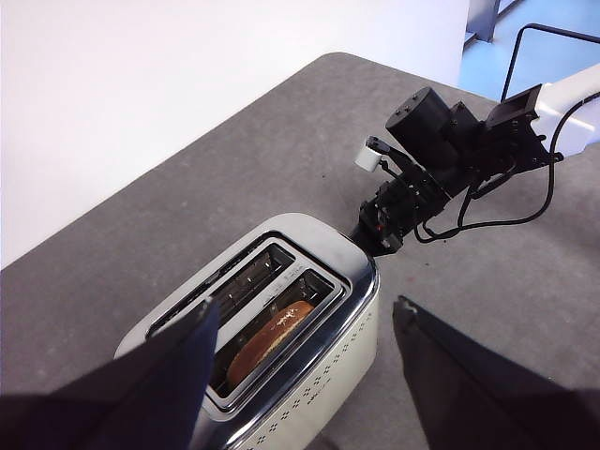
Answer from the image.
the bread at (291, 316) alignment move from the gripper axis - left 1 cm, down 14 cm
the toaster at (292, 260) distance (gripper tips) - 31 cm
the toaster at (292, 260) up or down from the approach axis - down
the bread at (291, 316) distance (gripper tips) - 27 cm
